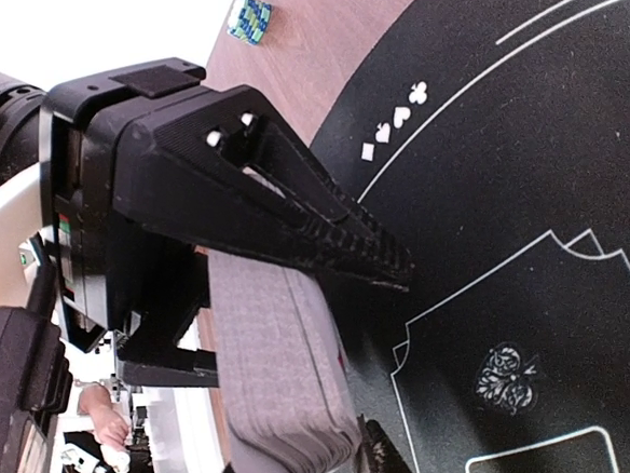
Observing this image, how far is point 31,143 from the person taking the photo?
0.290 feet

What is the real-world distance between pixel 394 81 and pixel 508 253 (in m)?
0.08

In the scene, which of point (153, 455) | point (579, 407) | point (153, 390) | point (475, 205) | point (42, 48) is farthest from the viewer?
point (153, 455)

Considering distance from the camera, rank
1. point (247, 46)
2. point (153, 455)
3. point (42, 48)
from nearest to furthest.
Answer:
1. point (247, 46)
2. point (42, 48)
3. point (153, 455)

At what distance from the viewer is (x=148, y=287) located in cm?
12.4

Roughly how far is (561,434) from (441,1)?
14.5cm

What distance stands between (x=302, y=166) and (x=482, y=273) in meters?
0.06

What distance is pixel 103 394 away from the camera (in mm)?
943

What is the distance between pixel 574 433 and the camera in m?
0.07

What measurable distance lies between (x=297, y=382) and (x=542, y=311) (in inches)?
2.51

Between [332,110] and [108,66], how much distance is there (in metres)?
0.46

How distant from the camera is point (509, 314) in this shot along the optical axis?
8.8 cm

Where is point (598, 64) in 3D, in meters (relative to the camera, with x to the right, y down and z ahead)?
(0.072, -0.044, 0.067)

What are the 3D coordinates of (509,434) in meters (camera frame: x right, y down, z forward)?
(0.054, 0.054, 0.081)

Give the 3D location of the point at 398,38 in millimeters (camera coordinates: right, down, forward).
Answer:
(35, -81, 133)

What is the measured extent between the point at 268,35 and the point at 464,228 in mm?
240

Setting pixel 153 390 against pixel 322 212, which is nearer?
pixel 322 212

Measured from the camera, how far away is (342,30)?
172 millimetres

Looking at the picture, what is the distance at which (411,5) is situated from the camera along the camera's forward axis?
0.13m

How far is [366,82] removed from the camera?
15.0 cm

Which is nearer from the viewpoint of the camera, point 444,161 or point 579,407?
point 579,407

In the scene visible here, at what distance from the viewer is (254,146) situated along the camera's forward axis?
111mm

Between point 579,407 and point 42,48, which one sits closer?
point 579,407
